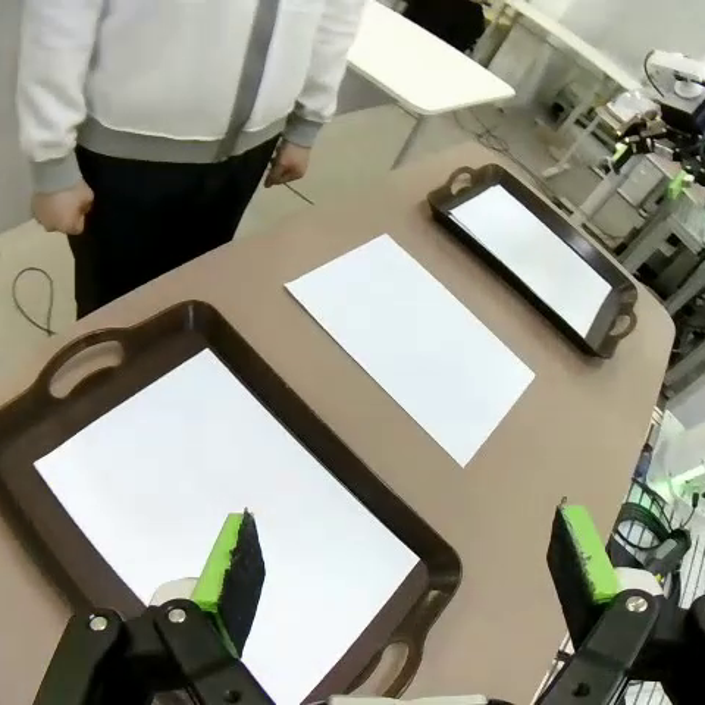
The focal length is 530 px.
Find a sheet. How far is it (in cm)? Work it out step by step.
Location: (497, 219)
Edges: (473, 198), (597, 311)
Size in the image = sqrt((597 - 473)^2 + (311 - 198)^2) = 168 px
Actual size ≈ 29.5 cm
Distance = focal length * actual size / size in the image = 530 * 29.5 / 168 = 93.1 cm
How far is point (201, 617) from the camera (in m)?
0.084
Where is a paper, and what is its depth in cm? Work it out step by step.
Location: (385, 309)
Edges: (334, 260), (500, 422)
Size in the image = sqrt((500 - 334)^2 + (422 - 260)^2) = 232 px
Actual size ≈ 29.4 cm
Distance = focal length * actual size / size in the image = 530 * 29.4 / 232 = 67.2 cm
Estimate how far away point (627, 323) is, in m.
0.870
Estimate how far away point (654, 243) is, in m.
2.065
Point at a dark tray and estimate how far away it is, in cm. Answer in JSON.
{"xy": [35, 422], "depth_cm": 39.7}
